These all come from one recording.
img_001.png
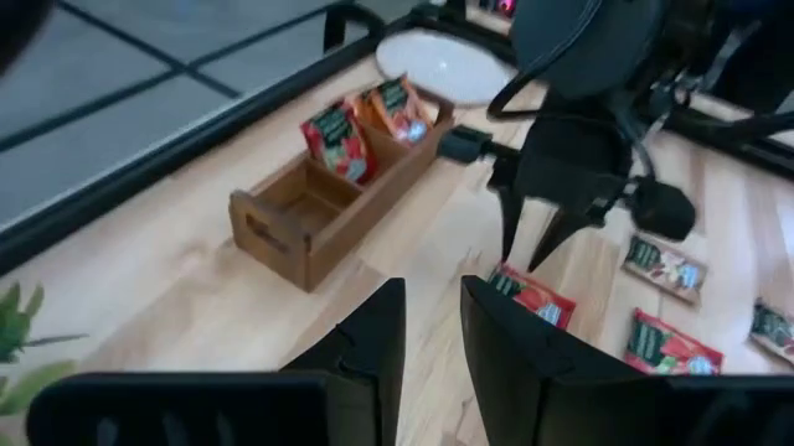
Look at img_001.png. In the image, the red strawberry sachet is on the right.
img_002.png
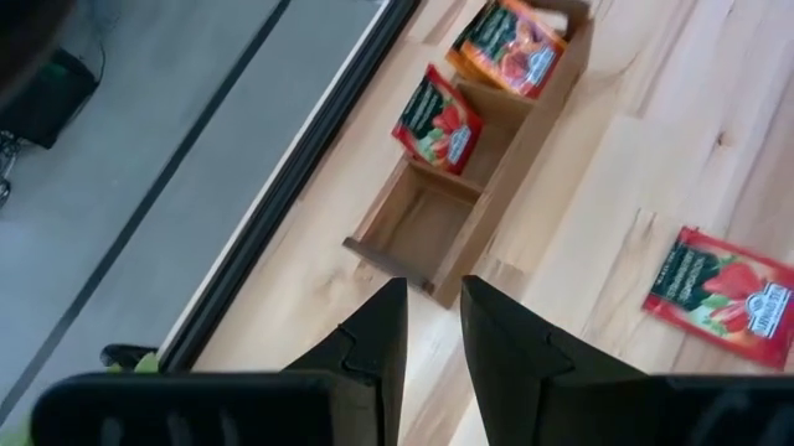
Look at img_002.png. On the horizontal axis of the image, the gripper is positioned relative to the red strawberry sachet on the left.
